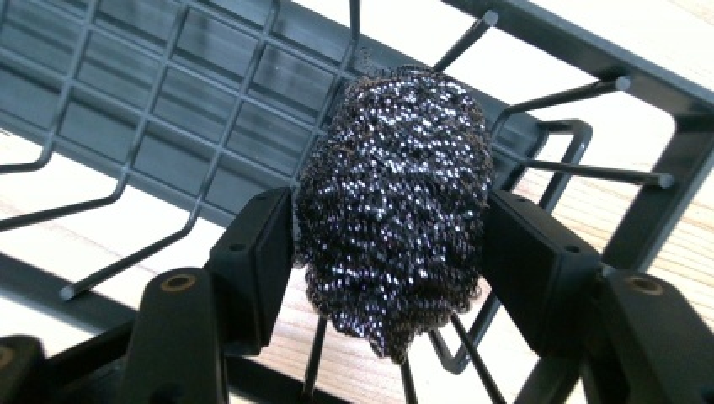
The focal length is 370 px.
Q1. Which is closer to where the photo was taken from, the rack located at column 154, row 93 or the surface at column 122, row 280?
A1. rack located at column 154, row 93

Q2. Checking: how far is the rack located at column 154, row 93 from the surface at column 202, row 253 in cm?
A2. 8.0

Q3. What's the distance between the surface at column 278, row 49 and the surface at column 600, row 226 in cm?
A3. 16.2

